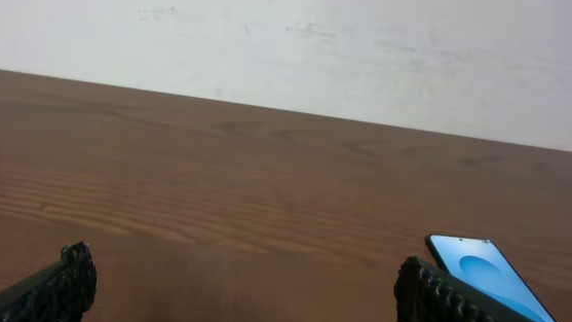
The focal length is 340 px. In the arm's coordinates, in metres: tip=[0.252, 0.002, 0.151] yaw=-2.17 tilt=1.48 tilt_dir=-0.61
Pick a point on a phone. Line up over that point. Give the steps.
Phone: pixel (470, 257)
Going straight down, the gripper lands: below the image
Gap right in the image ≈ 0.254 m
Gap up in the image ≈ 0.172 m
Image right, in the arm's axes = (cos(yaw), sin(yaw)) = (cos(-2.17), sin(-2.17)) = (-0.564, -0.826)
Image up, in the arm's axes = (-sin(yaw), cos(yaw)) = (0.826, -0.564)
Move = gap right · image right + gap up · image up = 0.254 · (-0.564, -0.826) + 0.172 · (0.826, -0.564) = (-0.001, -0.307) m
New position = tip + move = (0.252, 0.002) + (-0.001, -0.307) = (0.251, -0.305) m
Length of the move = √((-0.001)² + (-0.307)²) = 0.307 m
Already lined up (within 0.02 m)? 0.307 ≥ 0.02, so no
